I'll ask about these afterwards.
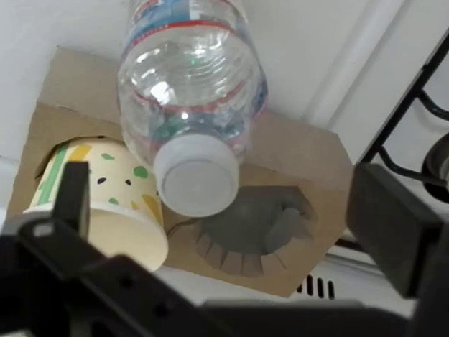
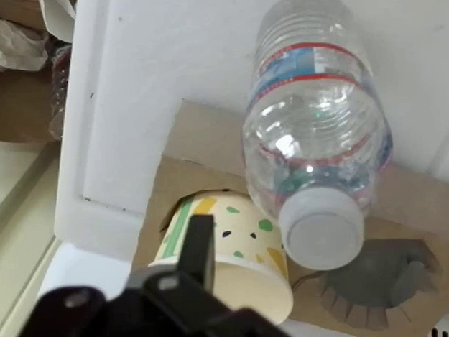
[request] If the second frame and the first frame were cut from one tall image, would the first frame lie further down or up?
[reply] Down
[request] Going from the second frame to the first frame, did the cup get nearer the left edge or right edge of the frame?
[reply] Left edge
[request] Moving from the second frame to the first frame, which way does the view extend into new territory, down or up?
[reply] Down
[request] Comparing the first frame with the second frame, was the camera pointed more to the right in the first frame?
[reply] Yes
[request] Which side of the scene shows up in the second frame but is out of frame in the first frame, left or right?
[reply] Left
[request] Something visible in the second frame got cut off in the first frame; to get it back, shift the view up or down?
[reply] Up
